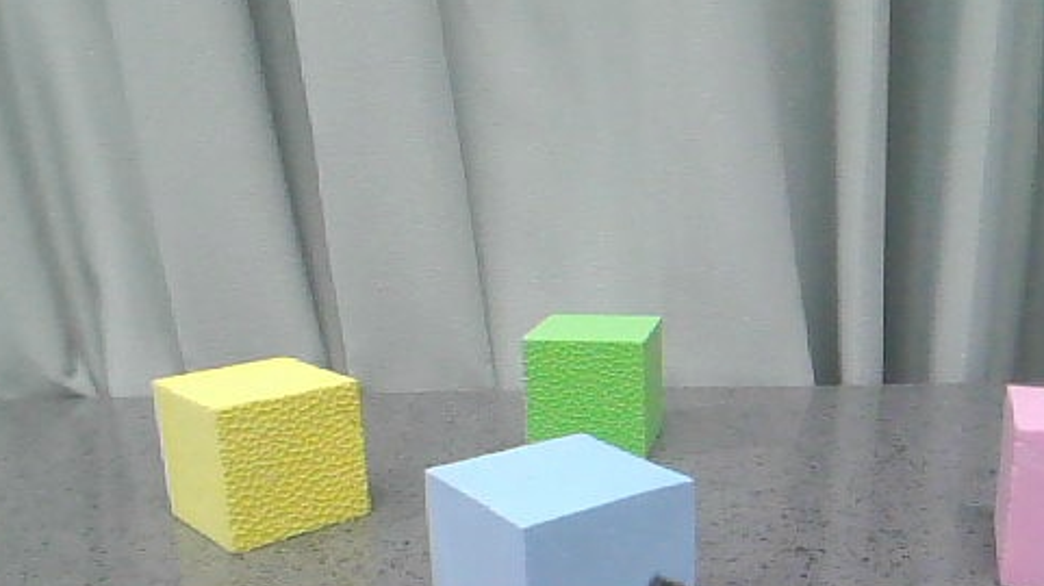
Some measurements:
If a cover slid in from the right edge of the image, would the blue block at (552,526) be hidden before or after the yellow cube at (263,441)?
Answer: before
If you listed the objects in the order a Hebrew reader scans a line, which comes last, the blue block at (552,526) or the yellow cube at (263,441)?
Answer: the yellow cube
